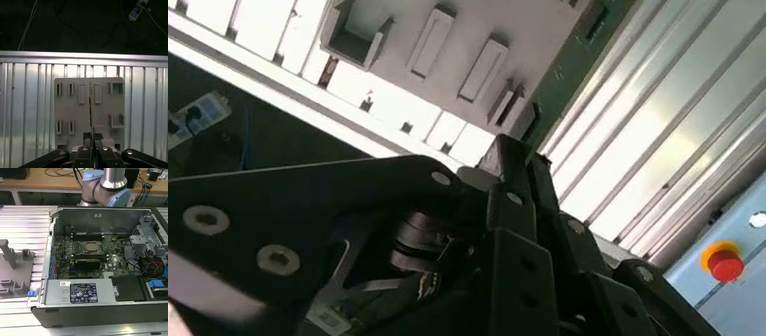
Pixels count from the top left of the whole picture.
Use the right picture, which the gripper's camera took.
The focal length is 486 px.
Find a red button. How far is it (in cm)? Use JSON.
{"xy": [725, 263], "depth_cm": 43.3}
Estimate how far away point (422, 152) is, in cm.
44.4
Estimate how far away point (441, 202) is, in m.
0.11
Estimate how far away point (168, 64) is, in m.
1.24
